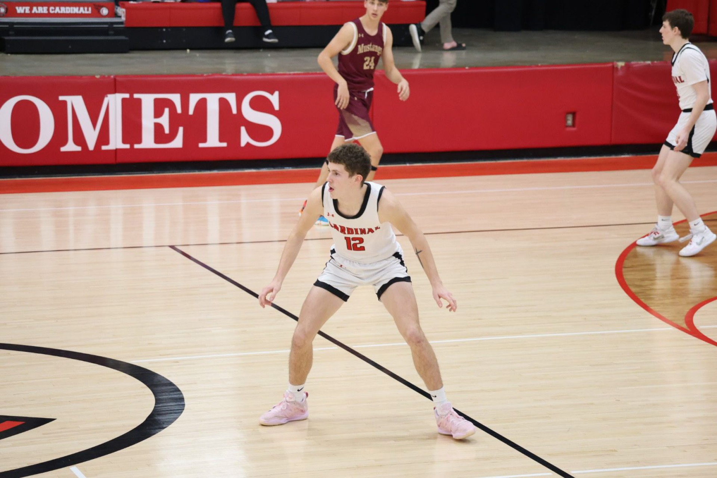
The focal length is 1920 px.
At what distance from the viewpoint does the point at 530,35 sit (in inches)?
1355

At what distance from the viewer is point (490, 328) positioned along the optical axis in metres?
13.0

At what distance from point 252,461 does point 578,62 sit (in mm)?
17705

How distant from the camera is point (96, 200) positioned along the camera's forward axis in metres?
20.4

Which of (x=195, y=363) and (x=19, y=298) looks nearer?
(x=195, y=363)

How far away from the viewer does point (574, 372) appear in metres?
11.4

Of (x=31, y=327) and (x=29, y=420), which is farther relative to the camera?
(x=31, y=327)

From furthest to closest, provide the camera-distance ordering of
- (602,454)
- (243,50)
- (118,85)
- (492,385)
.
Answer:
(243,50), (118,85), (492,385), (602,454)

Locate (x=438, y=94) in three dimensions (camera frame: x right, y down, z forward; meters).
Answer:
(0.99, -1.79, 23.80)

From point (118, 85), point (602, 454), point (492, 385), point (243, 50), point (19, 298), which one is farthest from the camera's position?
point (243, 50)

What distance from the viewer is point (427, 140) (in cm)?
2411

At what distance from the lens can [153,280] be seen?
1520cm

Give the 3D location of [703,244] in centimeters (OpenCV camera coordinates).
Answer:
(297, 5, 1652)

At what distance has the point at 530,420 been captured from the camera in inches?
396

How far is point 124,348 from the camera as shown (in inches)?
480

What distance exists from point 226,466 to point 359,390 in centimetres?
199

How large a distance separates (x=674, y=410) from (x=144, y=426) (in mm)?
2833

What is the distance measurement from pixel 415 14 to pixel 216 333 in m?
18.3

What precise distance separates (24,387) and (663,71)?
1526 centimetres

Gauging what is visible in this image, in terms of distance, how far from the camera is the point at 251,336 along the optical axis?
500 inches

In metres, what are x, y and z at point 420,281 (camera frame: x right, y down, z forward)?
(0.50, 0.34, 15.53)

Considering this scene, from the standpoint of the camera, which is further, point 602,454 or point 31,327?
point 31,327

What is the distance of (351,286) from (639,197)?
1166 centimetres
